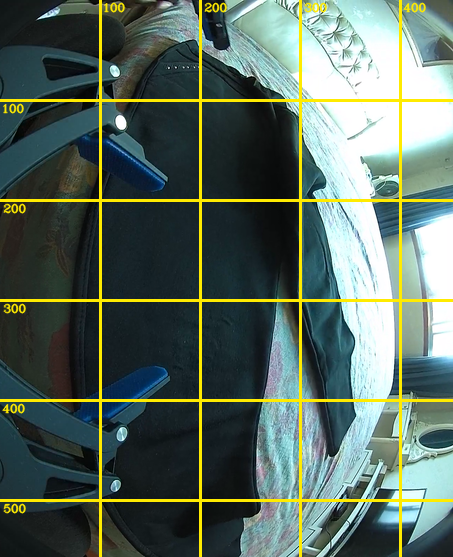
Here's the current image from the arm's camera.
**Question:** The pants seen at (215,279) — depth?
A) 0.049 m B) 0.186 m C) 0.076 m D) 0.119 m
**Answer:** B) 0.186 m

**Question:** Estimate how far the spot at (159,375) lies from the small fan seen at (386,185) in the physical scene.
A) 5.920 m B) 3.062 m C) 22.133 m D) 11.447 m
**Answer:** B) 3.062 m

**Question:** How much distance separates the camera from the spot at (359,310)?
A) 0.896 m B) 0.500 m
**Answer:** B) 0.500 m

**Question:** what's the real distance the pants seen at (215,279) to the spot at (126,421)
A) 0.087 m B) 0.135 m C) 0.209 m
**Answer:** B) 0.135 m

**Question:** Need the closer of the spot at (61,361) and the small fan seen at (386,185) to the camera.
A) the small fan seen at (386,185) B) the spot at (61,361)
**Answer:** B) the spot at (61,361)

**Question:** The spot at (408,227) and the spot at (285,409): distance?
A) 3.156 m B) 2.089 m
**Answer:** A) 3.156 m

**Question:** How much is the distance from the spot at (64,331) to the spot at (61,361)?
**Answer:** 0.020 m.

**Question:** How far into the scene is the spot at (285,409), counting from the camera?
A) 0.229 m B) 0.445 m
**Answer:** A) 0.229 m

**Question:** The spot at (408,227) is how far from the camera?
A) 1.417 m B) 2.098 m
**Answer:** B) 2.098 m

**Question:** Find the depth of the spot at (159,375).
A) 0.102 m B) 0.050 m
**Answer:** A) 0.102 m

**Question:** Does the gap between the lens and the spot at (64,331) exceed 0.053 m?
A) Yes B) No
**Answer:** A) Yes

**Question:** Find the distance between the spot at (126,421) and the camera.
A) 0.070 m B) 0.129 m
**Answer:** A) 0.070 m

